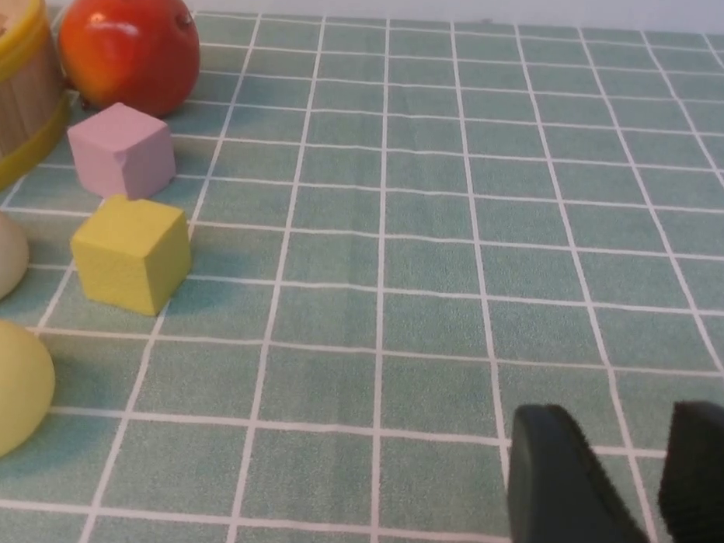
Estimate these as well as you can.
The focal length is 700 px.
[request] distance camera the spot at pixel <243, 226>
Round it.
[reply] about 36 centimeters
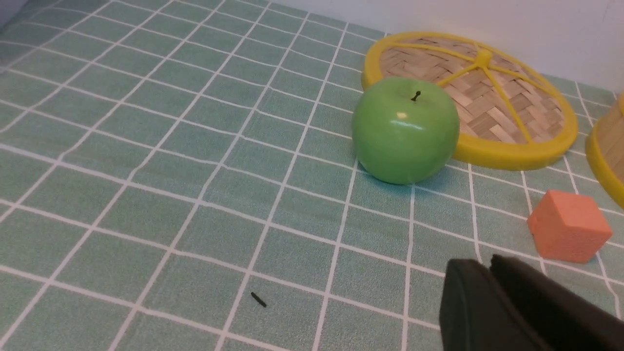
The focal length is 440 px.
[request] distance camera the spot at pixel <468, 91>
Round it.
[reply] about 41 centimeters
